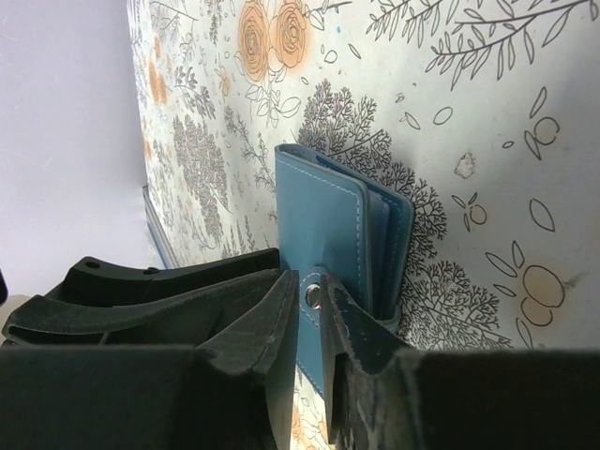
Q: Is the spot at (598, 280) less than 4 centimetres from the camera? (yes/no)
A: No.
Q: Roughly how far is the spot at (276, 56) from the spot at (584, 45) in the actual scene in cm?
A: roughly 13.9 centimetres
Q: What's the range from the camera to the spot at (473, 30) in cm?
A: I'd estimate 10.0 centimetres.
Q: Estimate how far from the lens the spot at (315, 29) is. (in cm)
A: Looks like 16.0 centimetres.
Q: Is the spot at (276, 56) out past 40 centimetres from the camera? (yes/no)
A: No.
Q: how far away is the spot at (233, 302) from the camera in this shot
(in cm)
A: Estimated at 19.1 centimetres.
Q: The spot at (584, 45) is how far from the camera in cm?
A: Looks like 7.9 centimetres.
